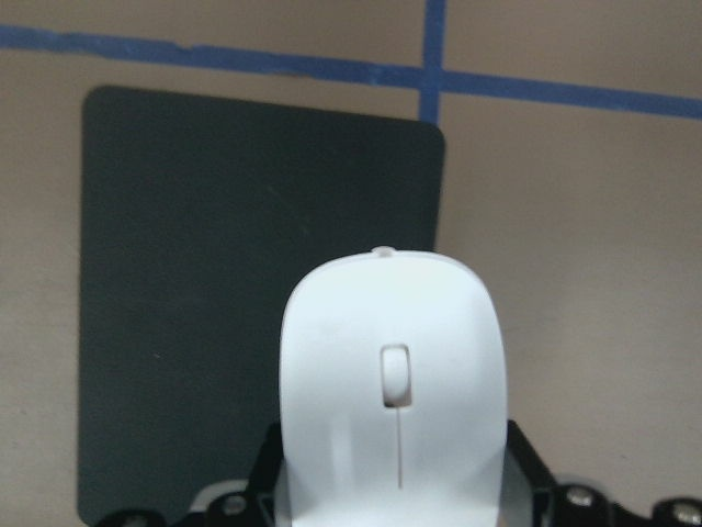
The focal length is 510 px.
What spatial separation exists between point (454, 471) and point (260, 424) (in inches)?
5.24

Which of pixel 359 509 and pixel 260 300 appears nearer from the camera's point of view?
pixel 359 509

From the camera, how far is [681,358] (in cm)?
27.1

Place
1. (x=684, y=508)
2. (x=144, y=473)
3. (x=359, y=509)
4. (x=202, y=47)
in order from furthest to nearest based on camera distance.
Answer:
1. (x=144, y=473)
2. (x=202, y=47)
3. (x=359, y=509)
4. (x=684, y=508)

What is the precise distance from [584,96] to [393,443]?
0.639 feet

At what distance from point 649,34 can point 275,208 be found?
19.7 centimetres

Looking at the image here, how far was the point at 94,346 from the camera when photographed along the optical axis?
0.236 metres

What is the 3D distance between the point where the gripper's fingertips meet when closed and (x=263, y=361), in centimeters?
10.0

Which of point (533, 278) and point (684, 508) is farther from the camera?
point (533, 278)

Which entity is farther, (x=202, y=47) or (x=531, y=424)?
(x=531, y=424)

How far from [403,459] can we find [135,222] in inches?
6.34

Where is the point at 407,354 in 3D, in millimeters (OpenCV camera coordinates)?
(15, 25, 139)

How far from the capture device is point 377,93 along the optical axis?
234 mm

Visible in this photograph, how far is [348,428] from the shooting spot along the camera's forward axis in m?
0.138

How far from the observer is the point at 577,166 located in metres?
0.249

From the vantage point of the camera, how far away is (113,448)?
0.800 ft

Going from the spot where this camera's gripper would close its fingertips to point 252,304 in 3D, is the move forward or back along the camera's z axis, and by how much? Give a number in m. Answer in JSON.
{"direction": "forward", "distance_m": 0.078}

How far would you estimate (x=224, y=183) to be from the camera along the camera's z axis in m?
0.231

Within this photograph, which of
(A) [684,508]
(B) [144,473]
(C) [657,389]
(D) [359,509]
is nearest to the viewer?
(A) [684,508]

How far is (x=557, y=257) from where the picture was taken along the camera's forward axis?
0.255 m

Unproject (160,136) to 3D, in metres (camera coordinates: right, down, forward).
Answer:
(-0.085, -0.056, 0.226)

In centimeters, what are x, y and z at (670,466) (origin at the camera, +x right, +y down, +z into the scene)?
(17.5, 11.2, 28.0)

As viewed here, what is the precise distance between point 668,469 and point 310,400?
0.245m

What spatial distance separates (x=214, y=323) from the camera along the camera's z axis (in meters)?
0.238

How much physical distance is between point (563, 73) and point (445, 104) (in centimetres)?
5.9

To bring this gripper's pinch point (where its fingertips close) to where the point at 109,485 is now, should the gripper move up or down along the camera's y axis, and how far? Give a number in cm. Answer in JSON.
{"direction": "down", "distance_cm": 5.0}

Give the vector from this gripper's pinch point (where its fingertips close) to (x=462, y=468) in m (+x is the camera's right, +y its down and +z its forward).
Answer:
(0.018, -0.002, -0.022)
